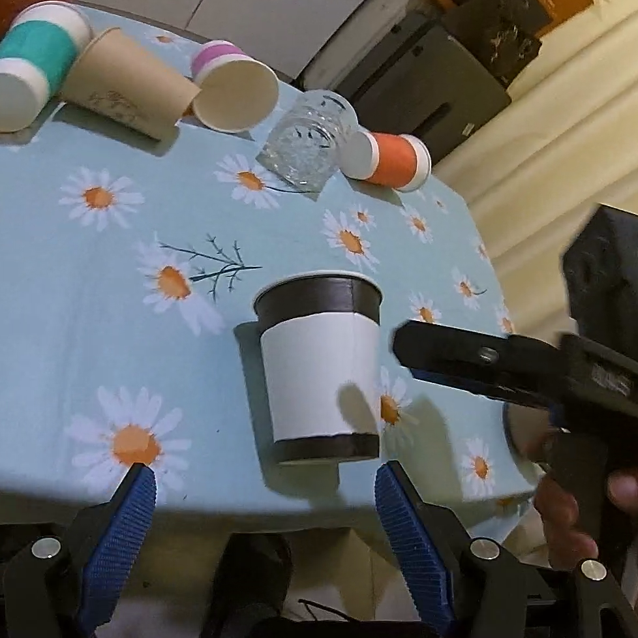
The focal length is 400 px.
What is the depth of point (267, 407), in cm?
23.1
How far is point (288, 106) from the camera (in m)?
0.40
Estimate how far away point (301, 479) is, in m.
0.22
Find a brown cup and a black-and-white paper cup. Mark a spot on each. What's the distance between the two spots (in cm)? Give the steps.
Brown cup: pixel (115, 79), depth ≈ 20.7 cm
Black-and-white paper cup: pixel (318, 321), depth ≈ 19.3 cm
Offset in the image plane ≈ 21.5 cm
Depth offset = 20.7 - 19.3 = 1.4 cm
Total distance = √(offset in the image plane² + depth offset²) = √(21.5² + 1.4²) = 21.5 cm
